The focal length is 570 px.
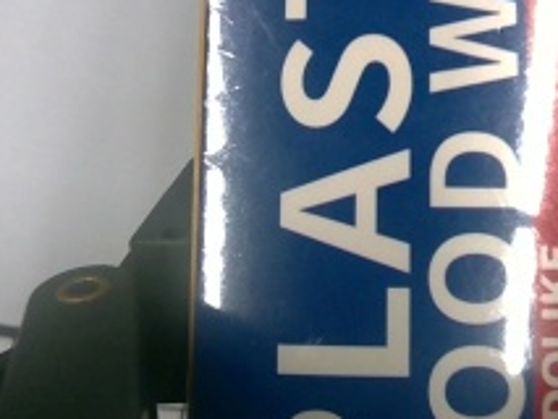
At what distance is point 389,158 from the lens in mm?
73

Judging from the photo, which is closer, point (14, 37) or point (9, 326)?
point (9, 326)

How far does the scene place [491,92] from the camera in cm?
7.1

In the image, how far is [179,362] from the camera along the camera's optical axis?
8.4 centimetres

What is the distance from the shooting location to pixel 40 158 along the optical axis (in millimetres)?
285

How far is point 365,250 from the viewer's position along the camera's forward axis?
0.07 metres

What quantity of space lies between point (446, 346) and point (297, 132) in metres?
0.03

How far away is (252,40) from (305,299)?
35 millimetres

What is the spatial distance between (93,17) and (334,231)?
0.867 ft

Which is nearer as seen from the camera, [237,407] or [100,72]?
[237,407]

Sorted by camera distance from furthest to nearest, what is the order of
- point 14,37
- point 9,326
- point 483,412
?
point 14,37 → point 9,326 → point 483,412

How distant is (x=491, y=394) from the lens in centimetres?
6.7

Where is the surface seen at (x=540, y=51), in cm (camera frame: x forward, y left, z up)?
(7.0, -3.4, 2.1)

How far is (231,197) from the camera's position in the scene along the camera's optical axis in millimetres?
76

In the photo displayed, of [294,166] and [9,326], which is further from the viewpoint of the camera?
[9,326]

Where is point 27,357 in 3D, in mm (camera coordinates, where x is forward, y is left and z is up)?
(68, 28, -17)

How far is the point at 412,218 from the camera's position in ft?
0.23

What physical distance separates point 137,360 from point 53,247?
224mm

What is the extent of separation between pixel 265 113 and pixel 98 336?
34 mm

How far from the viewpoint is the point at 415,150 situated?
7.2cm

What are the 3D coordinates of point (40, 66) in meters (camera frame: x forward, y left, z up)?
(0.295, 0.115, 0.070)

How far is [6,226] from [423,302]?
0.25 m

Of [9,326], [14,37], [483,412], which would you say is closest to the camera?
[483,412]
